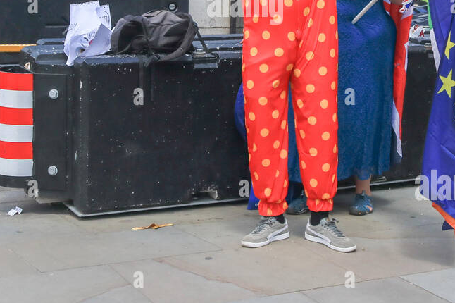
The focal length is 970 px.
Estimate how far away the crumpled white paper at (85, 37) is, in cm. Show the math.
Opposite edges: (71, 4), (71, 65)
Real span: about 35.5 cm
Span in the image = 65 - 4 = 61 px
Distance from the camera = focal length * real span / span in the image = 970 * 35.5 / 61 = 564.5 cm
